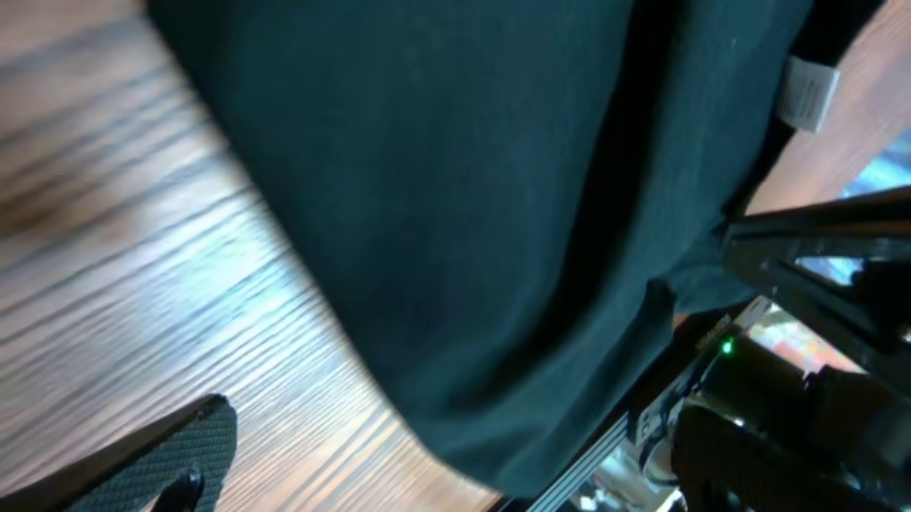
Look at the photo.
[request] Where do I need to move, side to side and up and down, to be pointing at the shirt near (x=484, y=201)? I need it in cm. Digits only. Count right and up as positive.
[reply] [1.0, 2.1]
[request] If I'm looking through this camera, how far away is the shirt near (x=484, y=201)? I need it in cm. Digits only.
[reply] 15.3
